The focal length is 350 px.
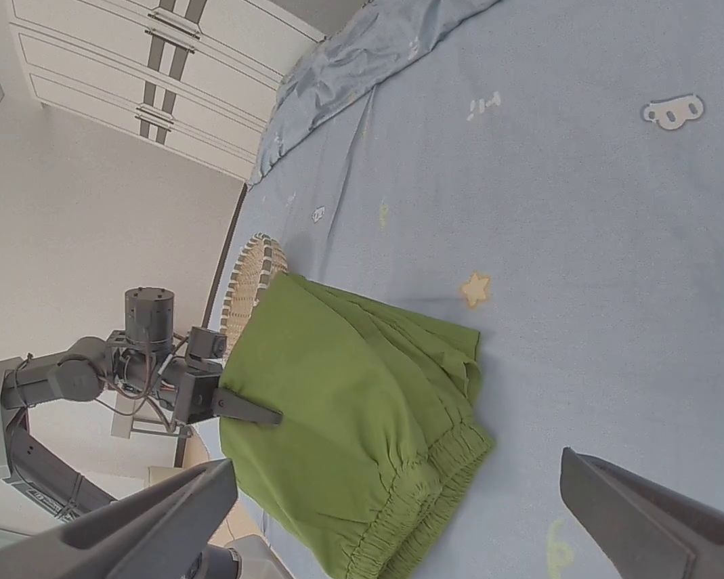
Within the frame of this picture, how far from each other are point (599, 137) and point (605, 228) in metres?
0.091

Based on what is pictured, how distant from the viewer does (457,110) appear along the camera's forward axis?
17.03 inches

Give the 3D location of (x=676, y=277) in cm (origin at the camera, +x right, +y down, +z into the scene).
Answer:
(21.0, -0.8, 18.3)

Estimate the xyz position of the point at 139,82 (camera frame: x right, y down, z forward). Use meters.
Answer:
(-1.210, -1.104, 1.557)

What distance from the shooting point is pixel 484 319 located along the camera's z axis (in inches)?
12.21

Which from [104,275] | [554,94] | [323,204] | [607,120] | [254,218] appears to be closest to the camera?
[607,120]

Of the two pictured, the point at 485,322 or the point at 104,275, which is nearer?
the point at 485,322

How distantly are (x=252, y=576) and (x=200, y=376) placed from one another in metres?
0.392

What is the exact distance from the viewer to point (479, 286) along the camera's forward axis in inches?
12.86

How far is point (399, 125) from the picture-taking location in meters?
0.547

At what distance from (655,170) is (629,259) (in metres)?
0.077

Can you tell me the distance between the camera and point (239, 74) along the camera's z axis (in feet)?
4.732

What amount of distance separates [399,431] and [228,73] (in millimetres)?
1755

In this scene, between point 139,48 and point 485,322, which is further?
point 139,48

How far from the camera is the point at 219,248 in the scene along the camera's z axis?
118.35 inches

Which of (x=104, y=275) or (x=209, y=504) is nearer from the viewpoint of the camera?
(x=209, y=504)

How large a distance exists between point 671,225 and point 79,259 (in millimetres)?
3407

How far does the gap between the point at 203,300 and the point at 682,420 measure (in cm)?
333.3

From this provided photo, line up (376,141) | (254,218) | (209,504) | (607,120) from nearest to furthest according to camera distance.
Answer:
(209,504), (607,120), (376,141), (254,218)

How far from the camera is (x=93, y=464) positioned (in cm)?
270.7

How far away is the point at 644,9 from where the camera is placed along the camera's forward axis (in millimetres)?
226

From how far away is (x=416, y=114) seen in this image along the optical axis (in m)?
0.513

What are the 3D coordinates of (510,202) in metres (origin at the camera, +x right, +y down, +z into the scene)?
(0.145, -0.086, 0.322)
